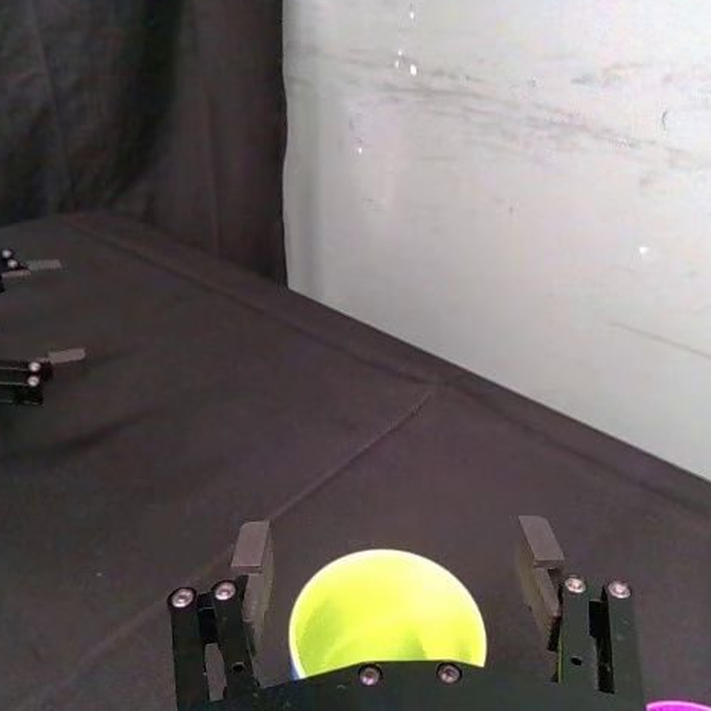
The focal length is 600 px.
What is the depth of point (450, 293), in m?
0.81
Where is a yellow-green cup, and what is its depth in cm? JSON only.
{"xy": [386, 624], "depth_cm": 23.3}
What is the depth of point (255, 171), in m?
0.81
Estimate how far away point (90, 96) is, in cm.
72.2
